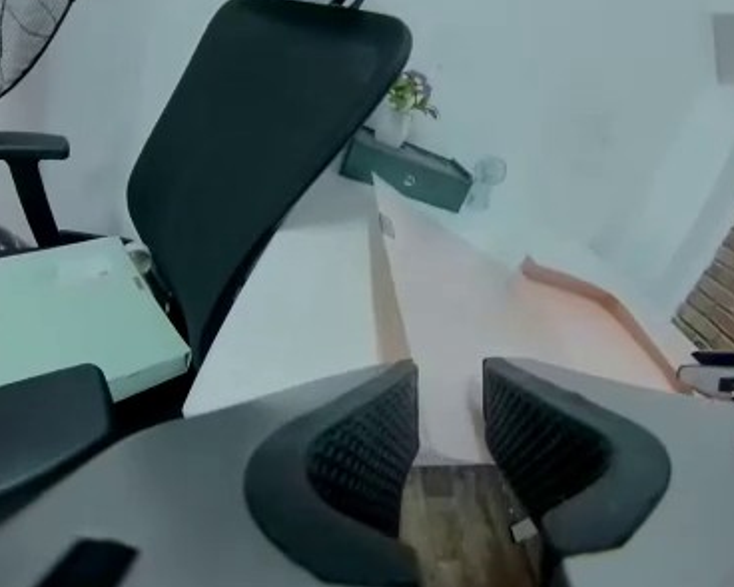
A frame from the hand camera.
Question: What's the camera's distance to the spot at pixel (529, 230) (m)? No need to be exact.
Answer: The range from the camera to the spot at pixel (529, 230) is 0.65 meters.

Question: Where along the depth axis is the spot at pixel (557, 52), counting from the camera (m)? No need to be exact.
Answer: Along the camera's viewing axis, the spot at pixel (557, 52) is 0.44 meters out.

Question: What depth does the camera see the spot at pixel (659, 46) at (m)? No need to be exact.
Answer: The z-distance from the camera to the spot at pixel (659, 46) is 0.36 meters.

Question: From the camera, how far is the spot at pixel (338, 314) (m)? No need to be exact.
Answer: The spot at pixel (338, 314) sits 0.25 meters from the camera.

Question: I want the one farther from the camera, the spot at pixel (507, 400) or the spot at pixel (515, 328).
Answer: Of the spot at pixel (507, 400) and the spot at pixel (515, 328), the one farther from the camera is the spot at pixel (515, 328).

